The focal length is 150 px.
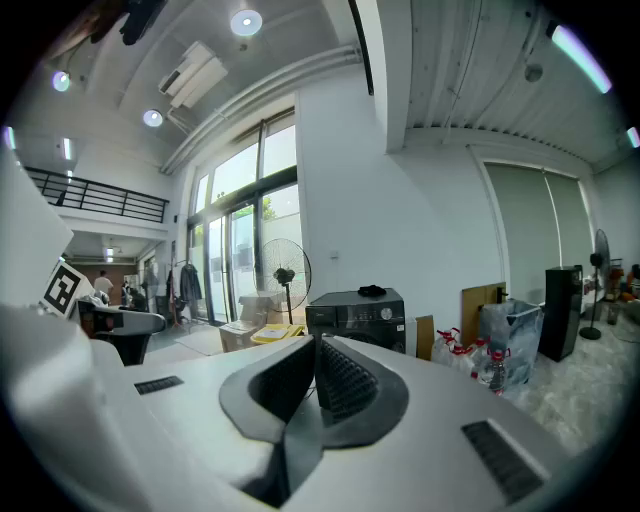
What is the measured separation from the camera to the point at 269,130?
2.602 meters

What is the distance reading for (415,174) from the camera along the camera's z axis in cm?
141.1

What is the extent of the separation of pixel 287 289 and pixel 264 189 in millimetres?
1845

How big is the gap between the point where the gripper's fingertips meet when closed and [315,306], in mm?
854

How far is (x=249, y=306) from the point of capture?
182.7 cm

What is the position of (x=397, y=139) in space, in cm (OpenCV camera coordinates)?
(84.8, -133.9, 129.8)

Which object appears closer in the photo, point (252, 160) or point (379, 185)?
point (379, 185)

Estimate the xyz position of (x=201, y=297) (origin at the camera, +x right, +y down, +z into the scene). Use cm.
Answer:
(-266.0, 81.7, 284.0)

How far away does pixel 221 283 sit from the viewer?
2.754 m

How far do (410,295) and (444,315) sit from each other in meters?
0.455

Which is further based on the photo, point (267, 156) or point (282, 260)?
point (267, 156)

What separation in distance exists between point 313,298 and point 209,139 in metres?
4.624

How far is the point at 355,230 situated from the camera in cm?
163.6

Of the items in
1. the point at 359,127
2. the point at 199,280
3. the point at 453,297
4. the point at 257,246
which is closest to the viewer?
the point at 453,297

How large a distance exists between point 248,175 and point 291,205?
1328 millimetres

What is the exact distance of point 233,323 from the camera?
5.617 feet

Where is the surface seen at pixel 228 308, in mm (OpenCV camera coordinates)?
(-1799, 931, 2639)

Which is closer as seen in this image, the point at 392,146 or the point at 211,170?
the point at 392,146

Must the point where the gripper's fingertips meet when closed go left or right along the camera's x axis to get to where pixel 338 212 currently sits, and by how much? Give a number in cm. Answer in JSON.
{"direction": "right", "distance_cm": 21.7}

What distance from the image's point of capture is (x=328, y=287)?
1.726 m

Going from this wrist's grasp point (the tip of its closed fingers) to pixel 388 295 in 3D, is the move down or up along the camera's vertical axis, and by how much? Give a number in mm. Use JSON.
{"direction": "down", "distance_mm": 176}

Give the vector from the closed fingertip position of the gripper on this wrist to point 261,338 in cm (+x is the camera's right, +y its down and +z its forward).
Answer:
(-47.9, 58.7, 102.2)

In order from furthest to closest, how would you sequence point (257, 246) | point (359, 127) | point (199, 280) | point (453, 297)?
point (199, 280)
point (257, 246)
point (359, 127)
point (453, 297)

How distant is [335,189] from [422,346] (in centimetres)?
198.5

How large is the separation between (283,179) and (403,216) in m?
1.885

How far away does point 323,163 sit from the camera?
1.774 m

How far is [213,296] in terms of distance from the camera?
9.453 feet
